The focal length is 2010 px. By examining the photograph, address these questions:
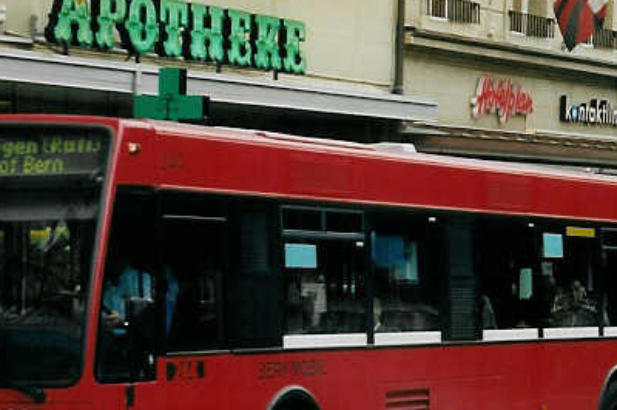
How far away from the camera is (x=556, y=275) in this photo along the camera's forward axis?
17314 mm

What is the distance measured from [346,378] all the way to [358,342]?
0.34 m

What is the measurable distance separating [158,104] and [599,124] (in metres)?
16.8

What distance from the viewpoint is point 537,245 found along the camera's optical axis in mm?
16958

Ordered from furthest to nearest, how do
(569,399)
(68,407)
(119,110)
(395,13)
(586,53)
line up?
(586,53) → (395,13) → (119,110) → (569,399) → (68,407)

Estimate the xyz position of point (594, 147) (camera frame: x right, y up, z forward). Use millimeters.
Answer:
(4482, 906, 31309)

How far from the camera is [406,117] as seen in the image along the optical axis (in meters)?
26.2

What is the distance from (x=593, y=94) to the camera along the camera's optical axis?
3183 centimetres

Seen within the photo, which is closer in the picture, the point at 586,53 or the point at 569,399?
the point at 569,399

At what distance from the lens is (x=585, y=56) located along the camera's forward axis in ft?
103

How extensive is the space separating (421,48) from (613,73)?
6171 mm

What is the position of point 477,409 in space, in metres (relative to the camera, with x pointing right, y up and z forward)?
(1.33, -1.61, 15.81)

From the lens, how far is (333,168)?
559 inches

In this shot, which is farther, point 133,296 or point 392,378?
point 392,378

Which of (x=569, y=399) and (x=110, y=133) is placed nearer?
(x=110, y=133)

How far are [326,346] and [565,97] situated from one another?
17.7m

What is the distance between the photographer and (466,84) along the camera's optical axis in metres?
28.3

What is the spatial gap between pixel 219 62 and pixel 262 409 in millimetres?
9852

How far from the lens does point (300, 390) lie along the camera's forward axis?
1352 centimetres

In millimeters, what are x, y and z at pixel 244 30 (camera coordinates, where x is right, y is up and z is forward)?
(-728, 1991, 22825)

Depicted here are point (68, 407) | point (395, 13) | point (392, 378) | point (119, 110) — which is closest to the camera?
point (68, 407)

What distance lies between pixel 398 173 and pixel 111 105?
6964 millimetres

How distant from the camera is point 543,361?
1695cm
